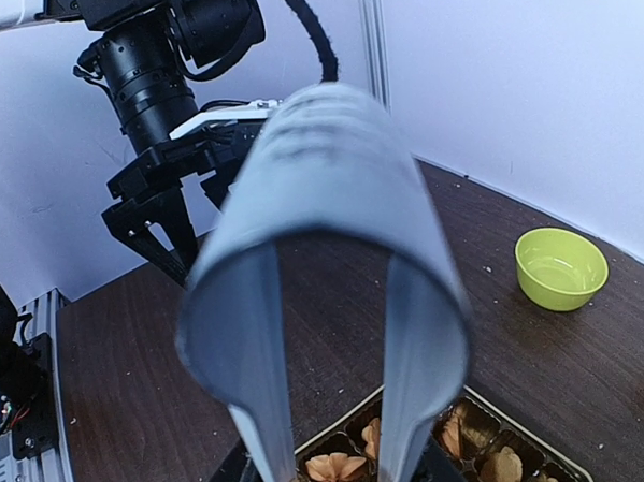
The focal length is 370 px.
Who's closer to the camera, the point at x=179, y=466 or the point at x=20, y=145? Reply in plain English. -> Should be the point at x=179, y=466.
Who's closer to the camera, the point at x=515, y=403 or the point at x=128, y=18? Reply in plain English. -> Should be the point at x=128, y=18.
Who's closer to the camera, the point at x=507, y=77 or the point at x=628, y=360? Reply in plain English. -> Should be the point at x=628, y=360.
For this image, determine the depth of the point at x=504, y=158. (Unit: cm) A rough figure will do. Reply in plain English. -> Roughly 55 cm from the viewpoint.
Please estimate how far the point at x=507, y=77 lies from the point at x=20, y=145. (Unit: cm) A rough figure will do. Reply in plain English. -> I get 74 cm.
